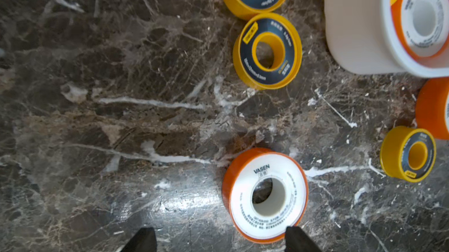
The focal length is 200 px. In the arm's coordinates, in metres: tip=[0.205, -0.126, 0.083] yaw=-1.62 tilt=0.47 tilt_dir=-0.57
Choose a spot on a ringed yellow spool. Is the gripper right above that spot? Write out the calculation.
Ringed yellow spool: at (268, 28)
Going straight down, the gripper lands at: (196, 181)
Offset right in the picture: about 0.056 m
Offset up in the picture: about 0.119 m
Picture right, in the arm's axes = (cos(yaw), sin(yaw)) = (cos(-1.62), sin(-1.62)) = (-0.049, -0.999)
Picture up, in the arm's axes = (-sin(yaw), cos(yaw)) = (0.999, -0.049)
Move = offset right * picture right + offset up * picture up = 0.056 * (-0.049, -0.999) + 0.119 * (0.999, -0.049) = (0.116, -0.062) m
New position = tip + move = (0.205, -0.126) + (0.116, -0.062) = (0.321, -0.188) m
Distance to move = sqrt(0.116^2 + (-0.062)^2) = 0.132 m
Lined up (within 0.02 m)? 0.132 >= 0.02, so no
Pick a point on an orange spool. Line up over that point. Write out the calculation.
Orange spool: at (263, 219)
Going straight down, the gripper lands at: (196, 181)
Offset right in the picture: about 0.051 m
Offset up in the picture: about -0.027 m
Picture right, in the arm's axes = (cos(yaw), sin(yaw)) = (cos(-1.62), sin(-1.62)) = (-0.049, -0.999)
Picture up, in the arm's axes = (-sin(yaw), cos(yaw)) = (0.999, -0.049)
Move = offset right * picture right + offset up * picture up = 0.051 * (-0.049, -0.999) + (-0.027) * (0.999, -0.049) = (-0.029, -0.050) m
New position = tip + move = (0.205, -0.126) + (-0.029, -0.050) = (0.176, -0.176) m
Distance to move = sqrt((-0.029)^2 + (-0.050)^2) = 0.058 m
Lined up before the move (within 0.02 m)? 0.058 >= 0.02, so no
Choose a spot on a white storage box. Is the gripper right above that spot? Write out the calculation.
White storage box: at (366, 48)
Going straight down, the gripper lands at: (196, 181)
Offset right in the picture: about 0.123 m
Offset up in the picture: about 0.101 m
Picture right, in the arm's axes = (cos(yaw), sin(yaw)) = (cos(-1.62), sin(-1.62)) = (-0.049, -0.999)
Picture up, in the arm's axes = (-sin(yaw), cos(yaw)) = (0.999, -0.049)
Move = offset right * picture right + offset up * picture up = 0.123 * (-0.049, -0.999) + 0.101 * (0.999, -0.049) = (0.095, -0.128) m
New position = tip + move = (0.205, -0.126) + (0.095, -0.128) = (0.300, -0.254) m
Distance to move = sqrt(0.095^2 + (-0.128)^2) = 0.159 m
Lined up (within 0.02 m)? 0.159 >= 0.02, so no
